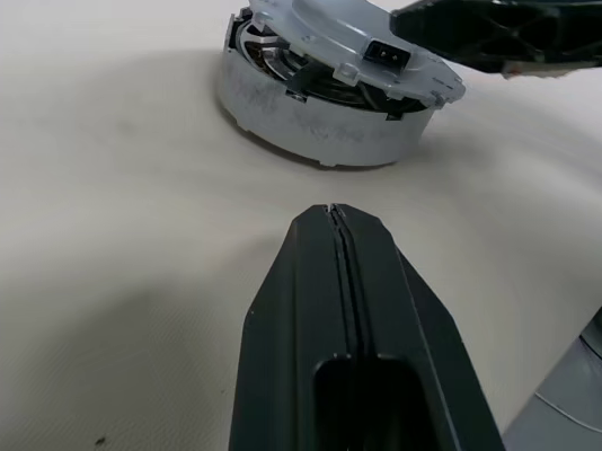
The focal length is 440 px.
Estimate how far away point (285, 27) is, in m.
0.156
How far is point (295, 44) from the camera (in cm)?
15.0
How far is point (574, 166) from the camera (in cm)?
22.2
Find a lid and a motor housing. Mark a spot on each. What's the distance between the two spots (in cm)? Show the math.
Lid: pixel (366, 29), depth ≈ 15.4 cm
Motor housing: pixel (303, 114), depth ≈ 15.6 cm
Difference across the image ≈ 3.7 cm
Depth difference = 15.6 - 15.4 = 0.2 cm
Straight-line distance = √(difference across the image² + depth difference²) = √(3.7² + 0.2²) = 3.7 cm
